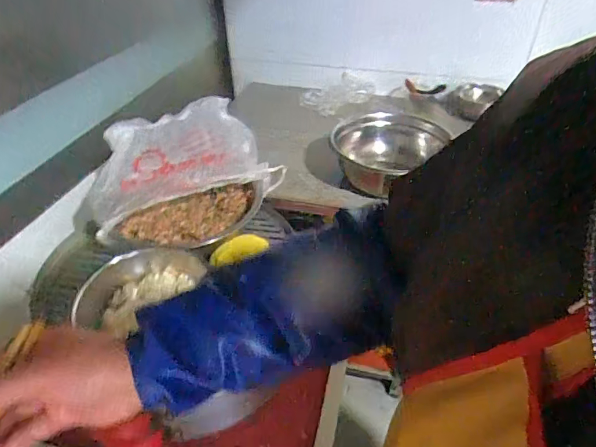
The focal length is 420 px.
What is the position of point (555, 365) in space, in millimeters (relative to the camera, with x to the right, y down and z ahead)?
(114, 63, 178)

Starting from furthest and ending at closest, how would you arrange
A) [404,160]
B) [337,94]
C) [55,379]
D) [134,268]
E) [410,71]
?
1. [410,71]
2. [337,94]
3. [404,160]
4. [134,268]
5. [55,379]

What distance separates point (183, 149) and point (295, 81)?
0.865 m

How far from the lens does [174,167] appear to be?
751 millimetres

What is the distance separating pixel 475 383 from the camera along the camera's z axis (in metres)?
0.213

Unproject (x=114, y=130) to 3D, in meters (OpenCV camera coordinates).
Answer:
(-0.356, -0.181, 0.829)

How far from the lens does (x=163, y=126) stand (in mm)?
866

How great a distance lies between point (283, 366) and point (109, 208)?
544mm

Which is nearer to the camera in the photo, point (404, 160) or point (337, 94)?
point (404, 160)

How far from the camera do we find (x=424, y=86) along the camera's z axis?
142.3 centimetres

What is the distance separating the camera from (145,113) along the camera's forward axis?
159.8 centimetres

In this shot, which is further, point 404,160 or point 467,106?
point 467,106

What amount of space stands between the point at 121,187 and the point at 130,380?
0.491m

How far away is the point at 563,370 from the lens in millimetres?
175

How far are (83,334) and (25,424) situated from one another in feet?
0.267

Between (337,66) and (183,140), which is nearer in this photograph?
(183,140)

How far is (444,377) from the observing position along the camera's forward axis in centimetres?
23.5

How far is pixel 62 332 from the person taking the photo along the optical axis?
355 mm

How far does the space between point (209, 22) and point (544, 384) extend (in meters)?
1.371

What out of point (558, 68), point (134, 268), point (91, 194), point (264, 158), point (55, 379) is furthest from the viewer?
point (264, 158)

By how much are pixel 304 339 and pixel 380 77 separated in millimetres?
1502

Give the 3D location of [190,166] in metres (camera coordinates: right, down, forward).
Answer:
(-0.190, -0.102, 0.753)

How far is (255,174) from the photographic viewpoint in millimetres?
833
